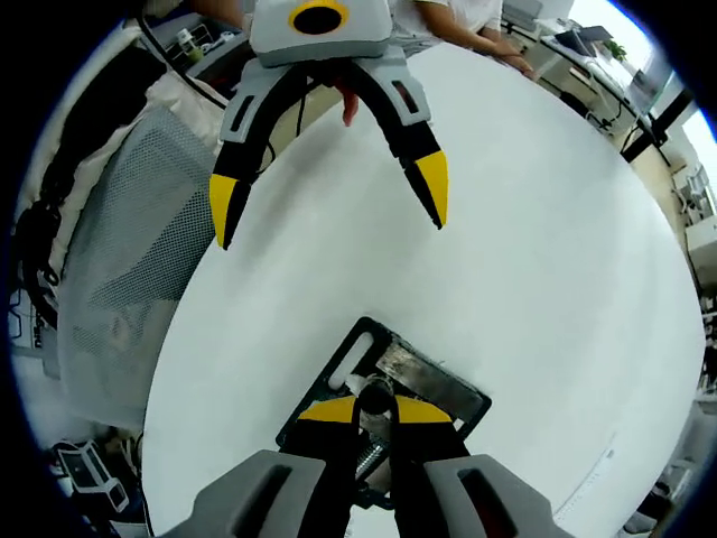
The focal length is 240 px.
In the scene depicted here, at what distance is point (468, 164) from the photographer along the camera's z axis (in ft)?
0.693

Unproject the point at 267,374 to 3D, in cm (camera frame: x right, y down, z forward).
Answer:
(-9.4, 8.5, 19.5)

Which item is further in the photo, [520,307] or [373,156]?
[373,156]

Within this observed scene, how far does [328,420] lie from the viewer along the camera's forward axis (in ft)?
0.262

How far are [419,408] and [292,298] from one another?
0.491 ft

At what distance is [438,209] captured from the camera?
0.463ft

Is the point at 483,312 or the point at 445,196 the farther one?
the point at 483,312

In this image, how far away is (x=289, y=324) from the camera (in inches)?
7.89

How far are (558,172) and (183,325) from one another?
0.495 m

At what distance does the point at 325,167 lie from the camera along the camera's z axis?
22.4 cm

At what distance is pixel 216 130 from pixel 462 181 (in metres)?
0.299

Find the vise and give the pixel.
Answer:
[433,386]

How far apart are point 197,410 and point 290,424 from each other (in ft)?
0.432

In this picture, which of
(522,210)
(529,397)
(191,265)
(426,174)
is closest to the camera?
(426,174)

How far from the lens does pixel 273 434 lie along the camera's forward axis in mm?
185

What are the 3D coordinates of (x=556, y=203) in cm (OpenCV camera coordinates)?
(21.4, -9.2, 19.6)

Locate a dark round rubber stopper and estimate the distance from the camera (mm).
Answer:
(374,392), 117 mm

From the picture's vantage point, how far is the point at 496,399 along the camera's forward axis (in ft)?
0.565

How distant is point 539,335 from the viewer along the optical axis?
177 millimetres
